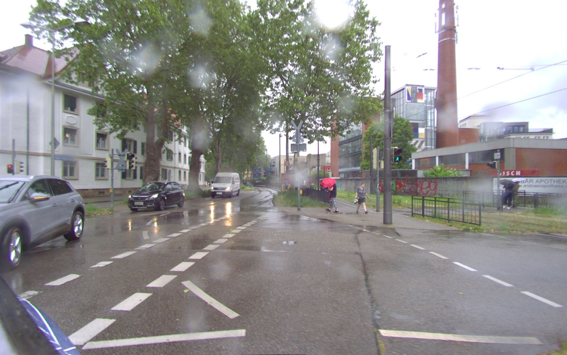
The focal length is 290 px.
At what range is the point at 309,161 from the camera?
24.0 meters

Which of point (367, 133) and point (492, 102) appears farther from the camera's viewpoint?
point (367, 133)

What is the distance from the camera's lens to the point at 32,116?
80.4 ft

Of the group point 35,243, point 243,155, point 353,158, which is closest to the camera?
point 35,243

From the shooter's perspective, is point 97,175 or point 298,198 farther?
point 97,175

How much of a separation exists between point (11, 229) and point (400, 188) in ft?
94.6

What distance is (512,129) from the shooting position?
16843mm

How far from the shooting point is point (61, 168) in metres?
26.3

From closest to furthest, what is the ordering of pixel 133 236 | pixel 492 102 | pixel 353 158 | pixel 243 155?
pixel 492 102
pixel 133 236
pixel 243 155
pixel 353 158

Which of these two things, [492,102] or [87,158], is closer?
[492,102]

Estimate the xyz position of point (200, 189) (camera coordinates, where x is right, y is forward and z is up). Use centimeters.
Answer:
(-803, 3002, -126)

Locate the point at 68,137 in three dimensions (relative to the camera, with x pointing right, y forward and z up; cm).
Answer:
(-1935, 2713, 353)

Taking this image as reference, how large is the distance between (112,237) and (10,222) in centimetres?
2952

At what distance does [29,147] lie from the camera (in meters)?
24.3

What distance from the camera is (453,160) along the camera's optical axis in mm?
35665

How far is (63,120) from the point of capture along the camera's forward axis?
26.6 meters

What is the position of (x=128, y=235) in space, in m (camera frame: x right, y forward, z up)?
(-17.35, 33.99, -6.65)

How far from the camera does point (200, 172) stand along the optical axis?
30215mm

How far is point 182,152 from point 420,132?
41.3 metres

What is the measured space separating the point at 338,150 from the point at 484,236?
204 feet

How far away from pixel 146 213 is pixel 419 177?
75.7 feet

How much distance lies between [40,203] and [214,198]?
23258mm

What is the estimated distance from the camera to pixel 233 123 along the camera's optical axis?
2620cm
